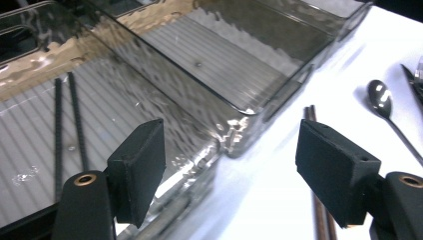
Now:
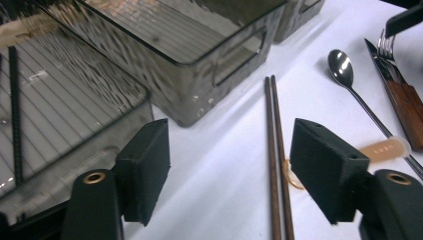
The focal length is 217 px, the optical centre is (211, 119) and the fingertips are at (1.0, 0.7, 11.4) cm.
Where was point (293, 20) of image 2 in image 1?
[333, 49]
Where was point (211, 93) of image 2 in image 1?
[260, 128]
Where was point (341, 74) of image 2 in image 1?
[380, 106]
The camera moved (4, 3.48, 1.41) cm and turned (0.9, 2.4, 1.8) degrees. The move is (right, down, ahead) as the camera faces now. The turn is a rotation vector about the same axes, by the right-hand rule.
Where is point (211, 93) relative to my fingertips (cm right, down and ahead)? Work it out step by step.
Match in image 1: (260, 128)
Lens distortion: small
Without the rotation = (260, 128) rotated by (-0.9, -2.4, -1.8) degrees = (251, 130)
Parallax in x = 251 − 211 = 40 px
Pixels from centre = 251 − 211 = 40 px
Depth = (focal length × move right − pixels from centre × move ahead) ÷ parallax = (217 × 4 − 40 × 1.41) ÷ 40 = (868 − 56.4) ÷ 40 = 811.6 ÷ 40 = 20.3 cm
Right of the camera = (x − centre x) × depth ÷ focal length = (211 − 211) × 20.3 ÷ 217 = 0.0 cm
Down from the camera = (y − centre y) × depth ÷ focal length = (93 − 119) × 20.3 ÷ 217 = -2.4 cm
Offset = (right, down, depth) − fingertips = (0.0, -2.4, 20.3) − (1.0, 0.7, 11.4) = (-1.0, -3.1, 8.9) cm
Is that point where the fingertips would close? no
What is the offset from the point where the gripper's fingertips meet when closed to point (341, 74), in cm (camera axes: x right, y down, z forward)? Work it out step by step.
Match in image 1: (380, 106)
Lens distortion: small
Without the rotation = (380, 106) rotated by (-0.9, -2.4, -1.8) degrees = (365, 105)
Parallax in y = 105 − 74 = 31 px
Pixels from centre = 105 − 119 = -14 px
Depth = (focal length × move down − pixels from centre × move ahead) ÷ parallax = (217 × 3.48 − (-14) × 1.41) ÷ 31 = (755.16 − (-19.74)) ÷ 31 = 774.9 ÷ 31 = 25.0 cm
Right of the camera ≈ 15.1 cm
Down from the camera ≈ -5.3 cm
Offset = (right, down, depth) − fingertips = (15.1, -5.3, 25.0) − (1.0, 0.7, 11.4) = (14.1, -6.0, 13.6) cm
Is that point where the fingertips would close? no
